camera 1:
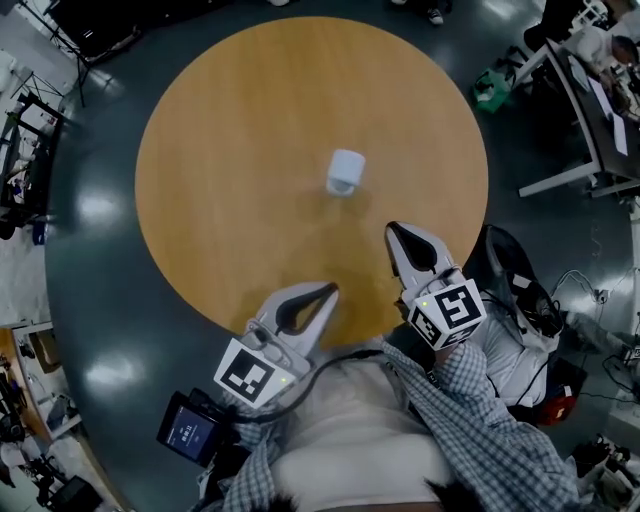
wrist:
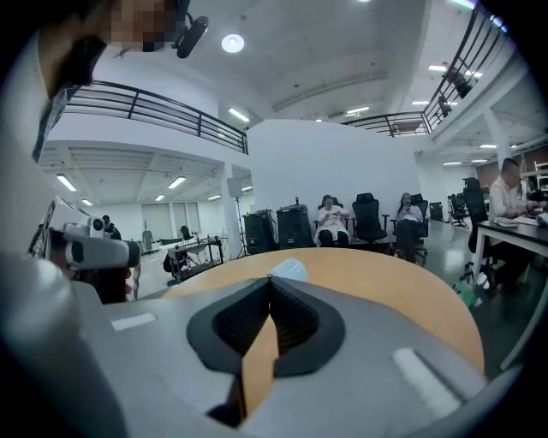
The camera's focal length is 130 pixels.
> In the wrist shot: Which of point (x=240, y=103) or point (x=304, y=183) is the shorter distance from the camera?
point (x=304, y=183)
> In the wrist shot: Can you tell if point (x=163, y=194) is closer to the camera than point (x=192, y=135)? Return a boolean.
false
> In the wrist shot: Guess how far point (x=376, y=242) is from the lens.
1.90 m
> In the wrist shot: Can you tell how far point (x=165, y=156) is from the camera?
2.11 m
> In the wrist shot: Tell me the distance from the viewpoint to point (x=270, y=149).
3.04 m
